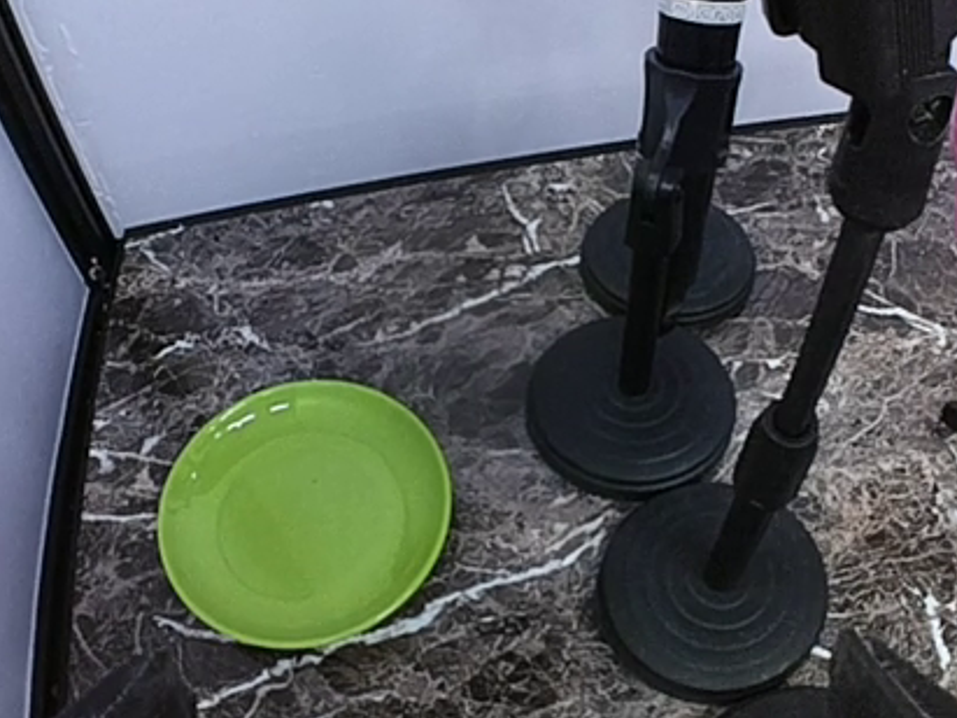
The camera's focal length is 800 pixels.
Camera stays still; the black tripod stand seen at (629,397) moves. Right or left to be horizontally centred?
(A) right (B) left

B

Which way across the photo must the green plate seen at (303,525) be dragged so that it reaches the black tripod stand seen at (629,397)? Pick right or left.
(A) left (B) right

B

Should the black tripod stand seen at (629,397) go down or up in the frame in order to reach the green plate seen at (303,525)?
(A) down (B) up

A

